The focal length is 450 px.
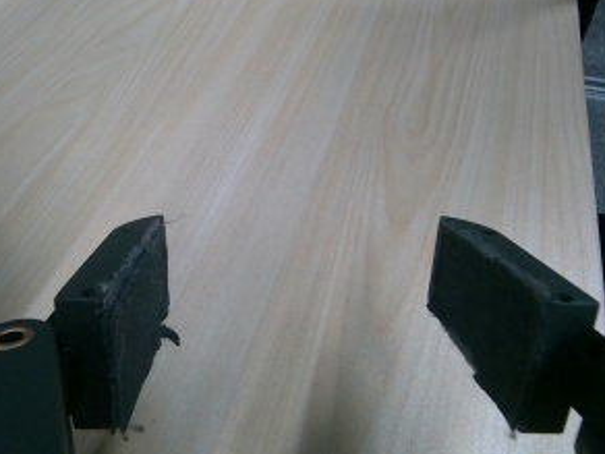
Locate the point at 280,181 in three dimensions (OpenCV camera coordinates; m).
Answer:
(-0.009, -0.019, 0.186)

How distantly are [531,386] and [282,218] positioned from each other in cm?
11.2

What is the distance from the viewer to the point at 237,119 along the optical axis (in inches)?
8.22

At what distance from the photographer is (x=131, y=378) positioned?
7.6 cm

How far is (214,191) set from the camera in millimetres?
183

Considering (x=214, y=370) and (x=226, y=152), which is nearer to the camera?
(x=214, y=370)

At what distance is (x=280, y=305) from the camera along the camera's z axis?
153 millimetres

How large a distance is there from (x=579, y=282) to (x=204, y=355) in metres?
0.13

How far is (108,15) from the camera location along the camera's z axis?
0.27m

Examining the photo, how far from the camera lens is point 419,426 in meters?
0.13

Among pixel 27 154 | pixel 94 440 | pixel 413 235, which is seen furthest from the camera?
pixel 27 154

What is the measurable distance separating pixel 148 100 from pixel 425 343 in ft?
0.55

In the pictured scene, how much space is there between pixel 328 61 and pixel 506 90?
87mm

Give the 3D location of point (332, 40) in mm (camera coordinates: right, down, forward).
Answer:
(16, -103, 248)

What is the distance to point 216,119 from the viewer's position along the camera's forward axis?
0.21m

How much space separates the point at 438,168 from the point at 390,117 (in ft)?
0.12

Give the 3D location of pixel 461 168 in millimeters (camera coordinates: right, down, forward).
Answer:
(64, -24, 191)

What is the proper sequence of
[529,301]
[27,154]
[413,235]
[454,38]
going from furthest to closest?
[454,38] > [27,154] > [413,235] > [529,301]

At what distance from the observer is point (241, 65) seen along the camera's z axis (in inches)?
9.24

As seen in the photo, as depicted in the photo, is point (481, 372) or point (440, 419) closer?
point (481, 372)

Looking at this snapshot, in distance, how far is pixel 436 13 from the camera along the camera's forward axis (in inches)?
10.34

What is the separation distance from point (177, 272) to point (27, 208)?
75mm
